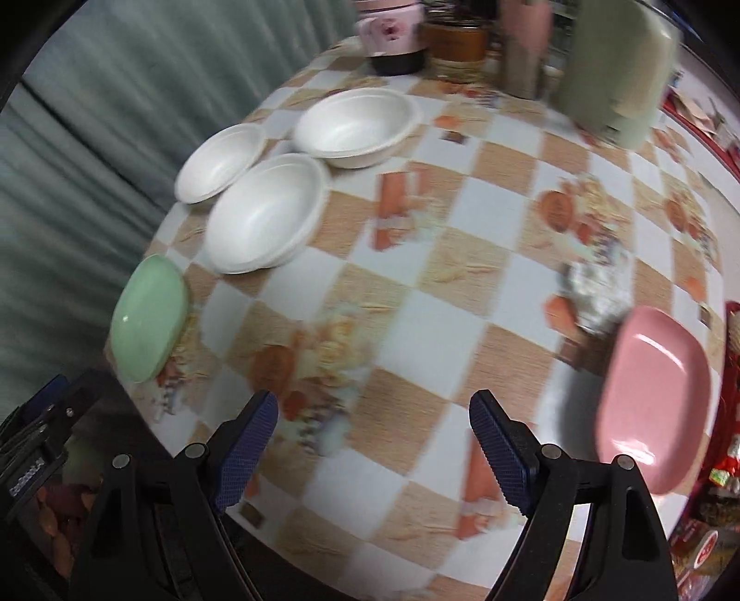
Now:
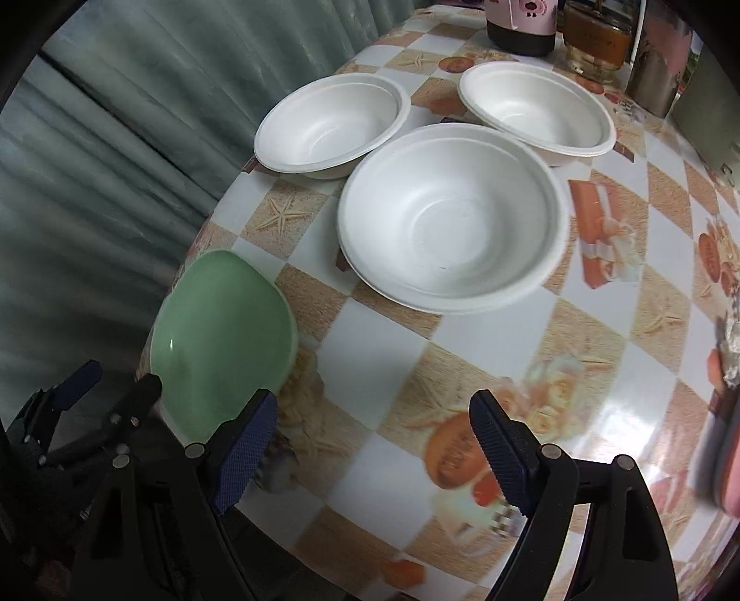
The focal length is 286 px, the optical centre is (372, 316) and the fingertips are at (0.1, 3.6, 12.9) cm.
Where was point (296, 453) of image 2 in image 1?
[186, 382]
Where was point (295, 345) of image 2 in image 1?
[186, 313]
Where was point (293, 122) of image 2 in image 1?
[204, 163]
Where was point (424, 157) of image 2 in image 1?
[261, 182]
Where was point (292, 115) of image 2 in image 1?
[203, 158]
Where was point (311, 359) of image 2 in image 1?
[198, 319]
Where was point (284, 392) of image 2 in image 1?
[182, 342]
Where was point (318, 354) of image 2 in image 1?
[201, 315]
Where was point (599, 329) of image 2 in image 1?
[381, 282]
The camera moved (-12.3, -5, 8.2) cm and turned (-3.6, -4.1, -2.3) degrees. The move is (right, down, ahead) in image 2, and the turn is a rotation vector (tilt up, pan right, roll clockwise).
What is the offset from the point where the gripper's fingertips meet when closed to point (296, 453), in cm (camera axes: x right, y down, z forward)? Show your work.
Match in image 1: (186, 382)
Lens distortion: large, but it mostly cancels out here
Without the rotation = (186, 382) rotated by (3.6, 4.1, 2.3) degrees = (214, 354)
Parallax in y = 354 − 453 = -99 px
Pixels from centre = 354 − 316 = 38 px
Depth = (focal length × move down − pixels from centre × move ahead) / parallax = (286 × (-5) − 38 × 8.2) / (-99) = (-1430 − 311.6) / (-99) = -1741.6 / (-99) = 17.6 cm
Right of the camera ≈ -5.3 cm
Down from the camera ≈ 9.5 cm
From the fingertips = (right, down, depth) − fingertips = (-5.3, 9.5, 17.6) − (0.1, 3.6, 12.9) = (-5.4, 5.9, 4.7) cm
Is that point where the fingertips would close? no
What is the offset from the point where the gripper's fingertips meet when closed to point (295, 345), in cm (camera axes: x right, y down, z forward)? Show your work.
Match in image 1: (186, 313)
Lens distortion: too large to triangulate
Estimated depth ≈ 18.1 cm
Right of the camera = (x − centre x) × depth / focal length = (295 − 372) × 18.1 / 286 = -4.9 cm
Down from the camera = (y − centre y) × depth / focal length = (345 − 316) × 18.1 / 286 = 1.8 cm
From the fingertips = (right, down, depth) − fingertips = (-4.9, 1.8, 18.1) − (0.1, 3.6, 12.9) = (-5.0, -1.8, 5.2) cm
Is that point where the fingertips would close? no
